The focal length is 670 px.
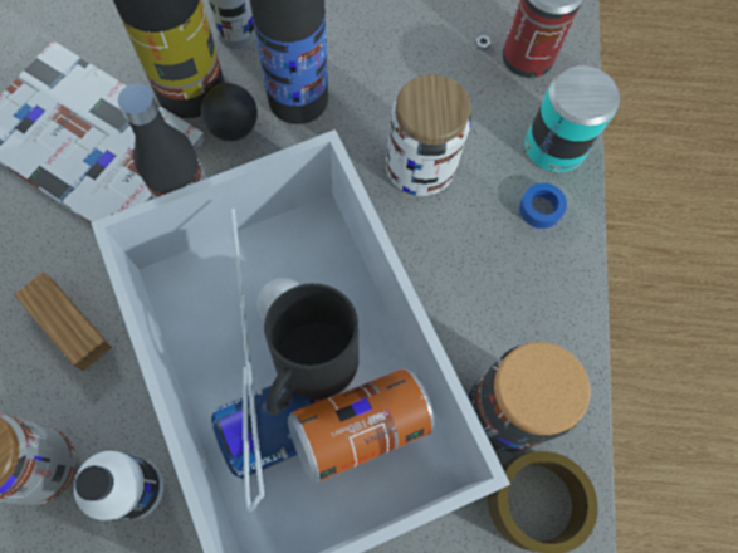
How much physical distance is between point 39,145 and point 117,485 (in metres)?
0.442

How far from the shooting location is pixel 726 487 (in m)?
1.325

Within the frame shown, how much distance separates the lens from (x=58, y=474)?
63.5 cm

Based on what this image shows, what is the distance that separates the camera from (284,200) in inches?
29.78

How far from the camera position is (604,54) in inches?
65.43

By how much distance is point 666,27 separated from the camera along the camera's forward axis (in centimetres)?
169.5

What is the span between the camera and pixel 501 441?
653mm

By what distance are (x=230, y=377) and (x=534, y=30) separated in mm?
518

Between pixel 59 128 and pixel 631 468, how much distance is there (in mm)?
1176

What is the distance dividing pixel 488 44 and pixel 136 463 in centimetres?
64.7

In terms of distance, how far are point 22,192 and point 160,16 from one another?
0.944ft

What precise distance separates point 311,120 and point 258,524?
47.3 centimetres

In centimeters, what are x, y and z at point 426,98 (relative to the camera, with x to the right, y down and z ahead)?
(5.9, -18.2, 69.6)

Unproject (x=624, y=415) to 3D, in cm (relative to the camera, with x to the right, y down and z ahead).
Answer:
(51.1, 28.0, 136.5)

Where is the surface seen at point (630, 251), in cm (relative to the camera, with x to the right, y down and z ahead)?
(56.6, -5.2, 148.8)

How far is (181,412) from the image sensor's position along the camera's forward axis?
2.133 ft

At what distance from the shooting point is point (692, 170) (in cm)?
156.1

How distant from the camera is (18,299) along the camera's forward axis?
0.709 metres
